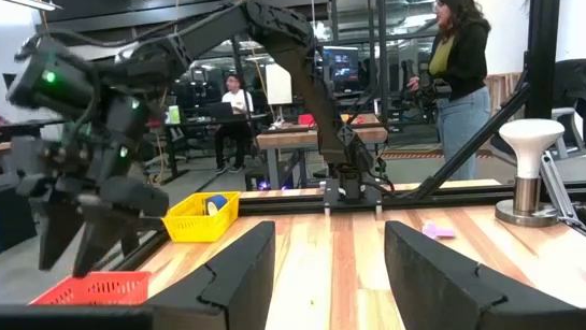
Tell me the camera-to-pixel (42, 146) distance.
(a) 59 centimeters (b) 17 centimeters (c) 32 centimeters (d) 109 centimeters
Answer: c
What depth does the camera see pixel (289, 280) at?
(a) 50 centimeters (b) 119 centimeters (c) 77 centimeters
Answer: a
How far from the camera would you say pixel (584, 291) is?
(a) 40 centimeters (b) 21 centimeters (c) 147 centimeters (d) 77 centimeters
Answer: a
